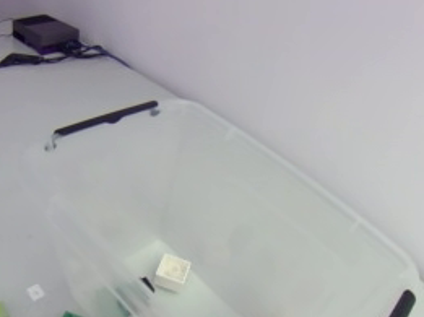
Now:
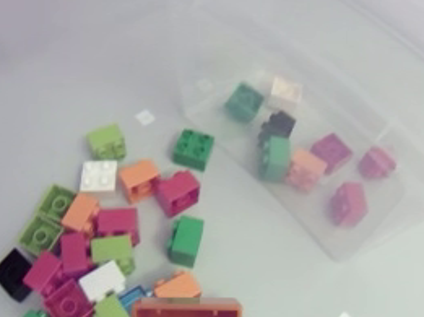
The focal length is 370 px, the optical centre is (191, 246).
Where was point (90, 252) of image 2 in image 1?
out of view
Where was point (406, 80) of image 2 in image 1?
[289, 262]
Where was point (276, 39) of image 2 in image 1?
[106, 266]
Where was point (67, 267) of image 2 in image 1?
out of view
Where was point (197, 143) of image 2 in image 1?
out of view
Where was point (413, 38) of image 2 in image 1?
[296, 217]
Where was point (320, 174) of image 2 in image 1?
out of view
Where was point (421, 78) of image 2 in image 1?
[304, 260]
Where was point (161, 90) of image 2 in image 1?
[54, 264]
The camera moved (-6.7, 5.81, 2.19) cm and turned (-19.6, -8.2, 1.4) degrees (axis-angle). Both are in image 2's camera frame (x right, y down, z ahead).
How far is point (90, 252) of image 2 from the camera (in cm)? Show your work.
In image 1: out of view, so can't triangulate
Depth by eye ≈ 28.5 cm
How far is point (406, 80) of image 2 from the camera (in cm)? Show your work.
In image 1: (289, 262)
Lens distortion: too large to triangulate
Depth by eye ≈ 28.0 cm
